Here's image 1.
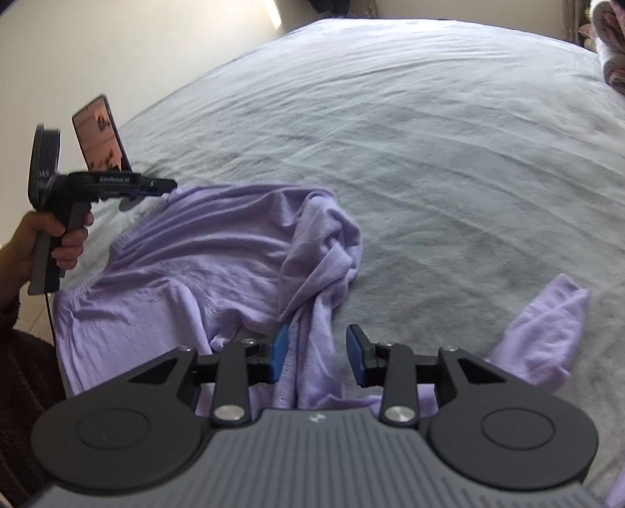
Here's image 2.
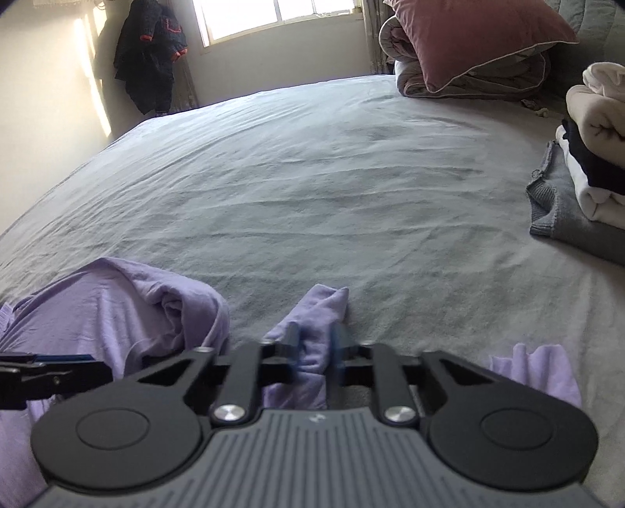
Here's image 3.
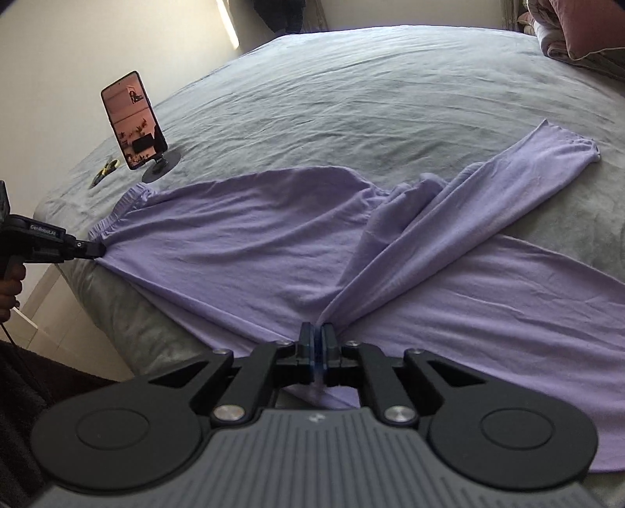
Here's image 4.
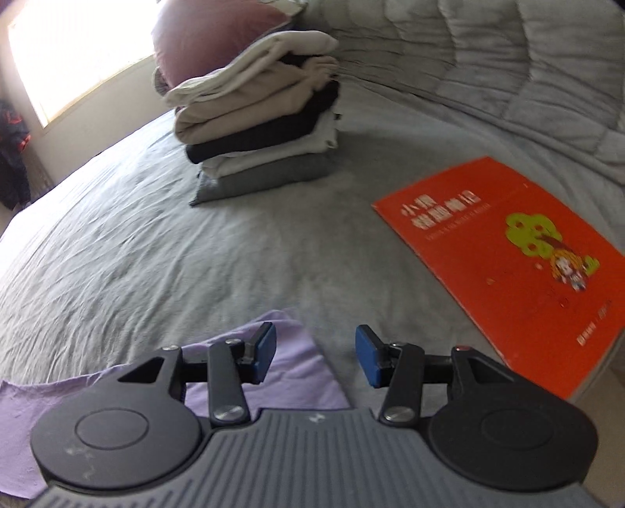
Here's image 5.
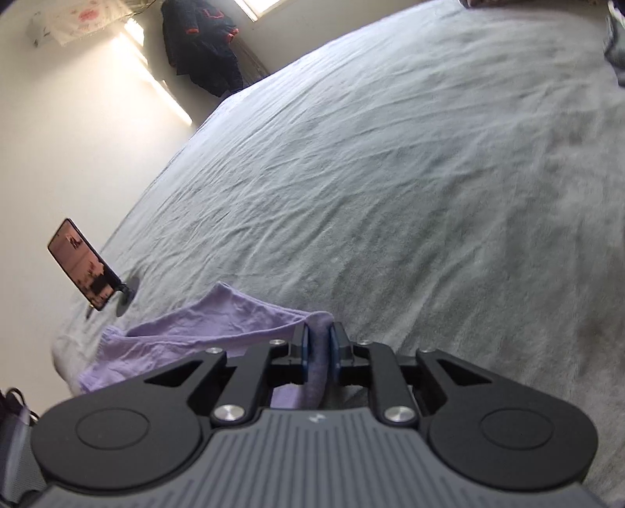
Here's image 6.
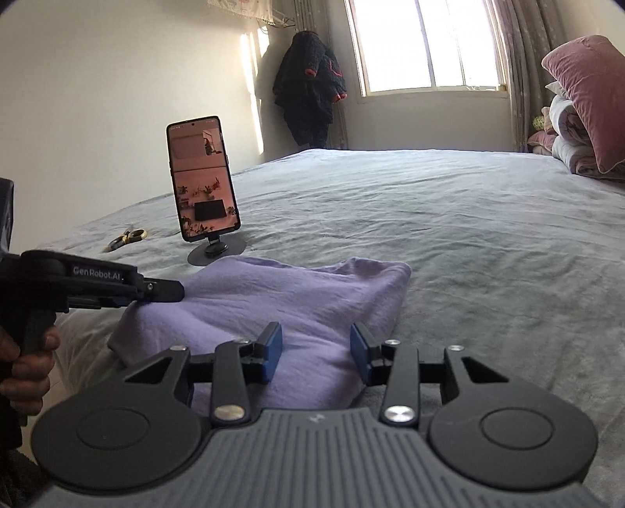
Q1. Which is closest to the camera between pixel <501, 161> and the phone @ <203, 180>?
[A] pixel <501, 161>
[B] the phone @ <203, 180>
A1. [B]

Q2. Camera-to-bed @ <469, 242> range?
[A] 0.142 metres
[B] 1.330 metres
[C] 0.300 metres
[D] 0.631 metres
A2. [C]

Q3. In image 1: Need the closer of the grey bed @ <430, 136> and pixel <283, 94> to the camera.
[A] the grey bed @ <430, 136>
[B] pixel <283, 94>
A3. [A]

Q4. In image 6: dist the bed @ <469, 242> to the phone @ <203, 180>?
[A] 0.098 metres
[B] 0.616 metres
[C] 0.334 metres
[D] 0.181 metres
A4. [C]

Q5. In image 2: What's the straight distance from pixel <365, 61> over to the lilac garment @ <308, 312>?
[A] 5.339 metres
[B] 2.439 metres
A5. [B]

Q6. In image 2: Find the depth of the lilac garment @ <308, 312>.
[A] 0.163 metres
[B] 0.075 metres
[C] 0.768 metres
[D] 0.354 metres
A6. [A]

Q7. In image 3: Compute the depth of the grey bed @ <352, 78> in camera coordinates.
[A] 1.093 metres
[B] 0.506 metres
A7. [B]

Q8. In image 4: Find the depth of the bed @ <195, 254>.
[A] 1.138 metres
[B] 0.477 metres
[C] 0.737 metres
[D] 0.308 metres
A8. [D]

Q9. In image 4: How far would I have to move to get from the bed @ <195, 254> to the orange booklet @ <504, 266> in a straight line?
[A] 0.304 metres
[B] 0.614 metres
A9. [A]

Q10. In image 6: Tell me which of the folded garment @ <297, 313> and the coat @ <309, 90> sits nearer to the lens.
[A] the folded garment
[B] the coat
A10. [A]

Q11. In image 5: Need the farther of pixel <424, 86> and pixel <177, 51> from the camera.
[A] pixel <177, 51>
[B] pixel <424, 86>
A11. [A]

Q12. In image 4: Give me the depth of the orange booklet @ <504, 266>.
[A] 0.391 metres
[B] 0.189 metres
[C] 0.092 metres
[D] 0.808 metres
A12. [B]

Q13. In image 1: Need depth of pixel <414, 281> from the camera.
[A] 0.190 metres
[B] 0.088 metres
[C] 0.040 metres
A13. [A]

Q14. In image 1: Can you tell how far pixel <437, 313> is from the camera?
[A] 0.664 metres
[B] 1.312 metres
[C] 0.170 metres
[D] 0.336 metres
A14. [C]

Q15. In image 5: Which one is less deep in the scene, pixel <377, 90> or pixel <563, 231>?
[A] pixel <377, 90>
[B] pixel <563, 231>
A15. [B]

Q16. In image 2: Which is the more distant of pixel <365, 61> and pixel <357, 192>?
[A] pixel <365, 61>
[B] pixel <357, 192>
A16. [A]

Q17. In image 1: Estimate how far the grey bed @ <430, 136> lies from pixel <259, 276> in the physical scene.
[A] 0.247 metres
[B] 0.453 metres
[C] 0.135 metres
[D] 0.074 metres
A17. [A]

